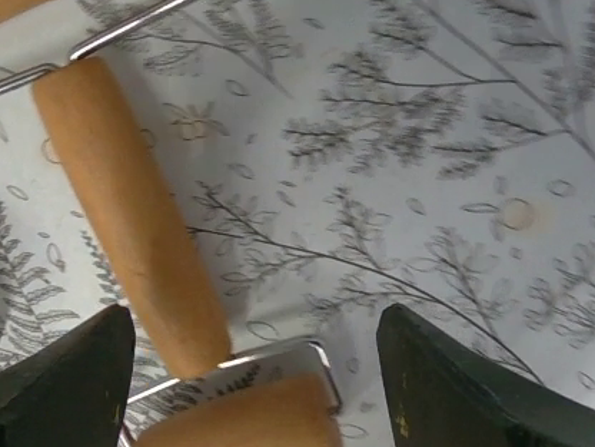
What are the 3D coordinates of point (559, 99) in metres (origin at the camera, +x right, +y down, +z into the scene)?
(0.070, -0.033, 0.171)

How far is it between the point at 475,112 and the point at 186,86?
0.080m

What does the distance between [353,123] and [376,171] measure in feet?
0.049

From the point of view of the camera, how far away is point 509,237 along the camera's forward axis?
182mm

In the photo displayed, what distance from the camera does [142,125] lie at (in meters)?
0.177

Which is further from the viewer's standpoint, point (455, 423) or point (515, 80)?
point (515, 80)

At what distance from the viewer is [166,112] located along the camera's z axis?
17.6cm

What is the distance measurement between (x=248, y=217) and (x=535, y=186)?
8.2 centimetres

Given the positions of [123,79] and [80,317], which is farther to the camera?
[80,317]

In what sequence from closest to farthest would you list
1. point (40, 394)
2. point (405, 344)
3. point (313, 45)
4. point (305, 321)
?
point (40, 394) < point (405, 344) < point (313, 45) < point (305, 321)

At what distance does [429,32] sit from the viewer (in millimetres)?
167

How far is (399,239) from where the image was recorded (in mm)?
184

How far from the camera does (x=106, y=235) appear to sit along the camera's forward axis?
16.4cm

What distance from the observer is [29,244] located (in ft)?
0.621

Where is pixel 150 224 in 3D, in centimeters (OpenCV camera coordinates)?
(-3.9, 0.0, 16.4)

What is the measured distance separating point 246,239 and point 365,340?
0.159ft

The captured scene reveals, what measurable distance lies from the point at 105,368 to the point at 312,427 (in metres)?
0.077

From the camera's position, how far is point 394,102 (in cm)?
17.3

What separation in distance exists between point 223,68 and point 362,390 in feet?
0.354

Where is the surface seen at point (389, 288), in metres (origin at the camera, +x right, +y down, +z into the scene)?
(0.027, 0.020, 0.188)

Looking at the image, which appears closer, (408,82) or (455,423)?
(455,423)

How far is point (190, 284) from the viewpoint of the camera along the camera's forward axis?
6.69 inches

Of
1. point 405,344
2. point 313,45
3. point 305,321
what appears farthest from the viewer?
point 305,321
